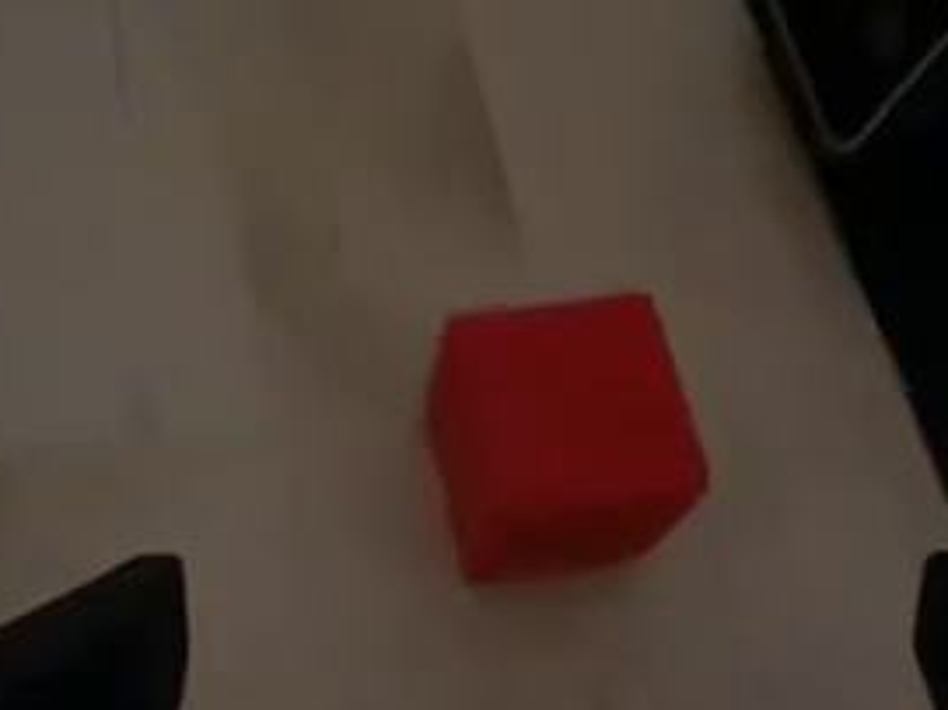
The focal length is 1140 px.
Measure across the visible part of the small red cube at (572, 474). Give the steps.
Physical size ≈ 3.9 cm
Edge pixels: (531, 306), (596, 568)
Size in pixels = √((596 - 531)² + (568 - 306)²) = 270 px
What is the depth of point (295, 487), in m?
0.171
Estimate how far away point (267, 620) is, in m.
0.162
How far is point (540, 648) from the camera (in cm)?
16.5
